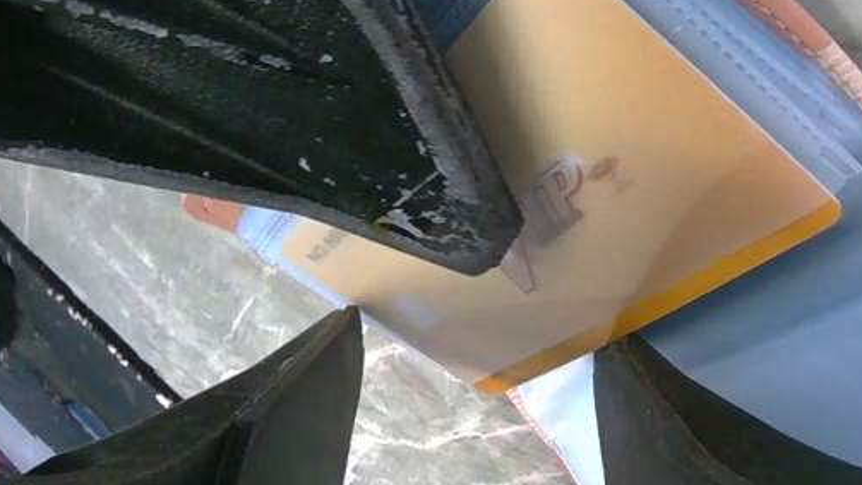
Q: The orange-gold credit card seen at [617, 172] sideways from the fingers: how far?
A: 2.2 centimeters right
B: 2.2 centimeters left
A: A
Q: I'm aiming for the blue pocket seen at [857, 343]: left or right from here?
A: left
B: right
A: B
